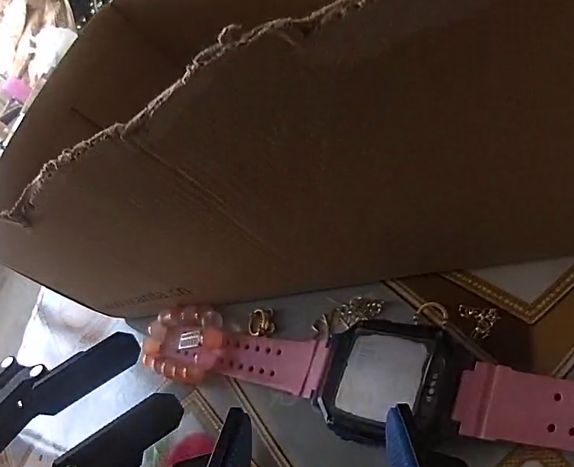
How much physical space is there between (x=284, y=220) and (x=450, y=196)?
0.175ft

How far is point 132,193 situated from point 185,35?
175mm

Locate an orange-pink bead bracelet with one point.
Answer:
[189,345]

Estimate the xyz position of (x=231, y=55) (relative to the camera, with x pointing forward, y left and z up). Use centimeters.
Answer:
(9.4, 1.2, 3.8)

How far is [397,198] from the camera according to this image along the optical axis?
0.13 metres

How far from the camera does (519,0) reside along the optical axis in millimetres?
68

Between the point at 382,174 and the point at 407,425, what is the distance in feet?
0.21

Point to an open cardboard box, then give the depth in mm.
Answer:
(383, 113), 102 mm

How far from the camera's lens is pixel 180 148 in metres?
0.12

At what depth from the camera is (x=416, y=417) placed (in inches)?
5.22

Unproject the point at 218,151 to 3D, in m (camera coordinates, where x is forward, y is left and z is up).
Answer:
(0.123, 0.018, 0.022)

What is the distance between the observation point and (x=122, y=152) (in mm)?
127

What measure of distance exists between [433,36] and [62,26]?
6.434ft

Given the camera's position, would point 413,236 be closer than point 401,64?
No

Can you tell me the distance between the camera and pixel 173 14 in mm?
265

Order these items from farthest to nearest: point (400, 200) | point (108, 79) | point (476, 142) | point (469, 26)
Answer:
point (108, 79), point (400, 200), point (476, 142), point (469, 26)

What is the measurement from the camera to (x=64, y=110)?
10.25 inches

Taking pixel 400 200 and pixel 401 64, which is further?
pixel 400 200

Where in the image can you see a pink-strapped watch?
(383, 379)

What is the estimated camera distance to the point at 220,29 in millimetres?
271
